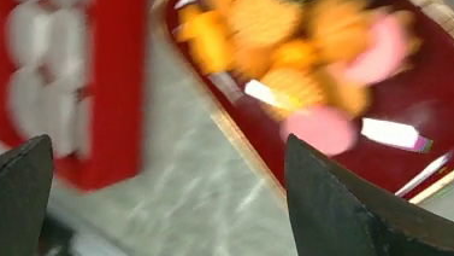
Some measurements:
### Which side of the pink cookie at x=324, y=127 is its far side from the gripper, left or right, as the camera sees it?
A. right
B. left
A

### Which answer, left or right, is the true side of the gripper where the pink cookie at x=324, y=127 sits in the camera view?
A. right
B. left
A

